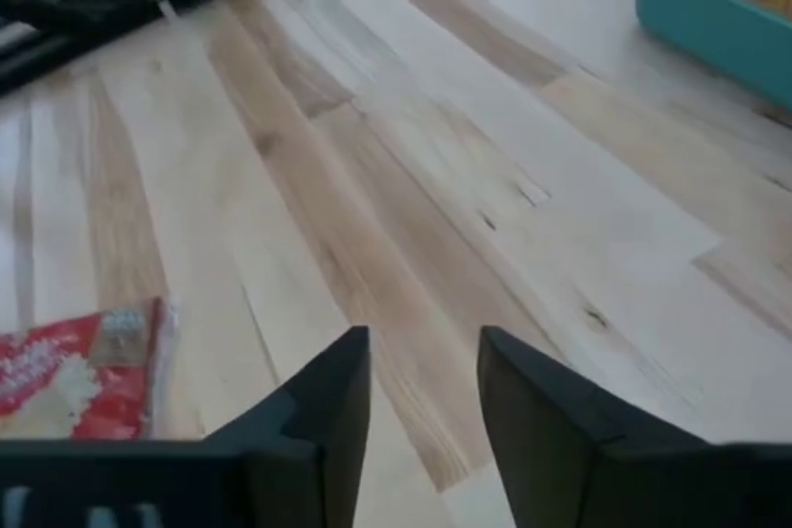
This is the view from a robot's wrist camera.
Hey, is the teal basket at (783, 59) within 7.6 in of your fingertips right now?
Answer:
no
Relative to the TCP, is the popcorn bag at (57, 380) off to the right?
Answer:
no
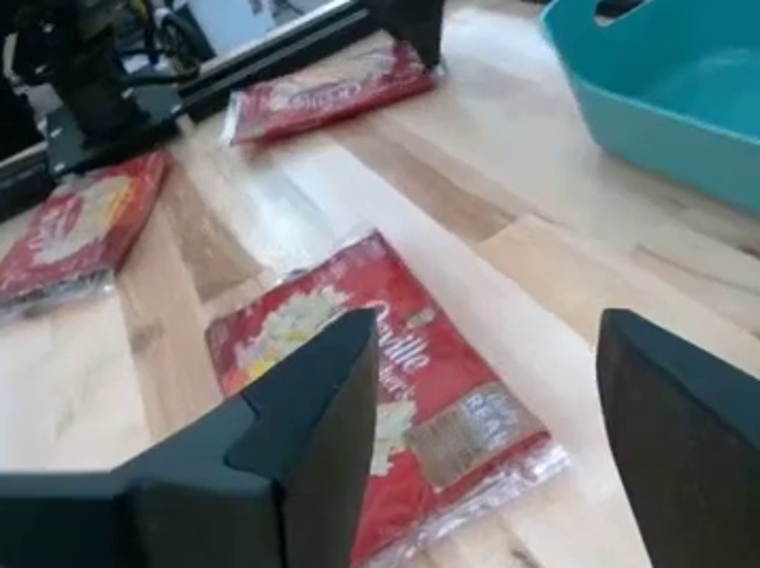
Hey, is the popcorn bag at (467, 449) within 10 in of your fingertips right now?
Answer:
yes
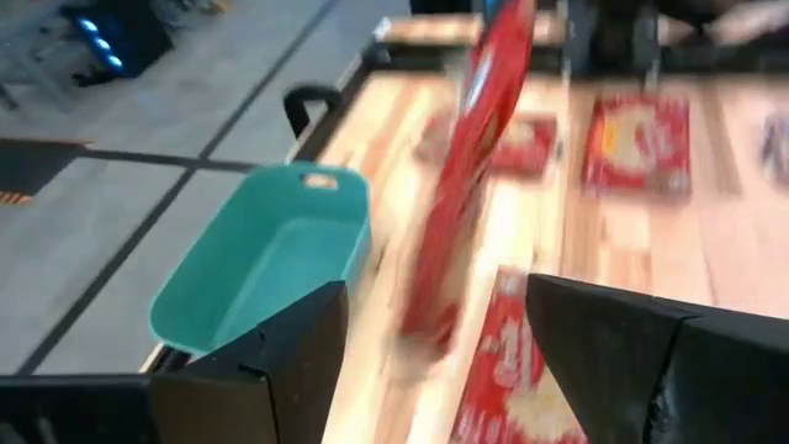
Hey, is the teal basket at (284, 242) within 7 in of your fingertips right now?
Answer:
no
